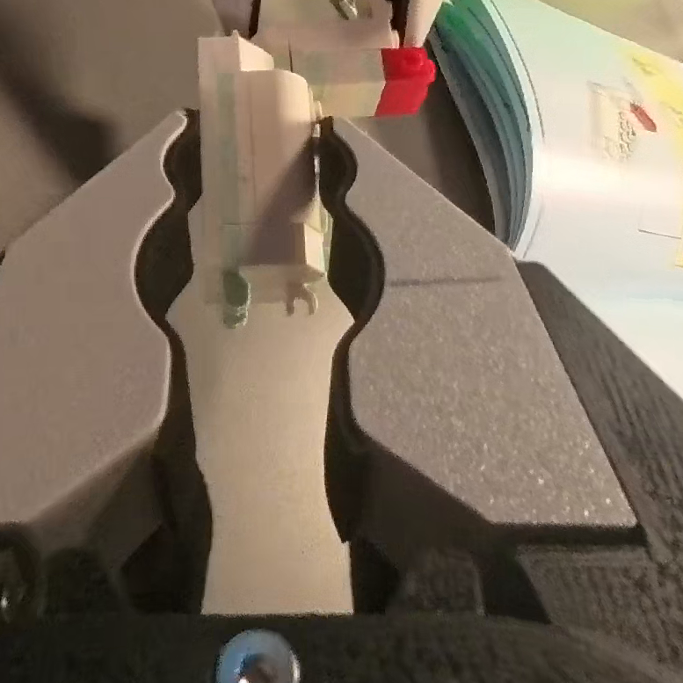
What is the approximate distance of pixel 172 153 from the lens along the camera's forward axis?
11.3 centimetres

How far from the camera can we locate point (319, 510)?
0.172 metres

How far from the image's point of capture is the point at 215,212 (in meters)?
0.126

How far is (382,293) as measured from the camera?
0.091 meters

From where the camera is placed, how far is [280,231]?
128 millimetres

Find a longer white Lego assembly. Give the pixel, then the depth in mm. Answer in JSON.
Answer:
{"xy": [260, 189], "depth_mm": 128}

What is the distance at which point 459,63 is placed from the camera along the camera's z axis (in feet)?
0.806

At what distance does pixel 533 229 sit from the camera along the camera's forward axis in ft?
0.743

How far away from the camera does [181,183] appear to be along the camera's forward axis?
0.379ft
